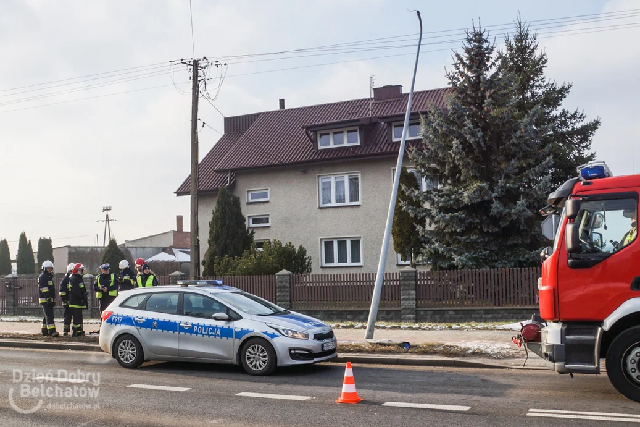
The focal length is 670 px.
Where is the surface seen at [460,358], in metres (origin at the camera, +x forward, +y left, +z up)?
(11.96, -2.49, -2.57)

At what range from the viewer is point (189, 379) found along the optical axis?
10.6 metres

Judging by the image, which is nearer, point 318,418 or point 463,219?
point 318,418

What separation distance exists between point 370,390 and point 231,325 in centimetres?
273

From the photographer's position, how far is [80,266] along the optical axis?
16.3 metres

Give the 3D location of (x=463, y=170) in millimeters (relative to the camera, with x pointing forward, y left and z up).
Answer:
(20059, -4295, 1291)

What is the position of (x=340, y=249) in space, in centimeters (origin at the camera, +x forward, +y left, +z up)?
(2943, -92, -157)

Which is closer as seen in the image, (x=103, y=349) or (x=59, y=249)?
(x=103, y=349)

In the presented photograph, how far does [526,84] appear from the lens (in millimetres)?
26180

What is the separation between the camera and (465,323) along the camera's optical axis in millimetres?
17499

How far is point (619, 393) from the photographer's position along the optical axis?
8.72 metres

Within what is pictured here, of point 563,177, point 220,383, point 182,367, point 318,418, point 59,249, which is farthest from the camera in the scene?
point 59,249

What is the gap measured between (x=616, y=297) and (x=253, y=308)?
582 cm

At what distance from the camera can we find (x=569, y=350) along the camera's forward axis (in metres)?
8.43

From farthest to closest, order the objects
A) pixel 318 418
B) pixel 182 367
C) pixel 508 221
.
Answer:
pixel 508 221 → pixel 182 367 → pixel 318 418

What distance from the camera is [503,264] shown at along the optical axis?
770 inches

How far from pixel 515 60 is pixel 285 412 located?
872 inches

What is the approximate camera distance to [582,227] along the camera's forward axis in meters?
8.58

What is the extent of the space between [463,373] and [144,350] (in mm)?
5418

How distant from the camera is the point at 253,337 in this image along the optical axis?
10.8 m

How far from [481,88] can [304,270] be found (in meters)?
8.69

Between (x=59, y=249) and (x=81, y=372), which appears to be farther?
(x=59, y=249)

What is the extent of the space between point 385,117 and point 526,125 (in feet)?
30.7
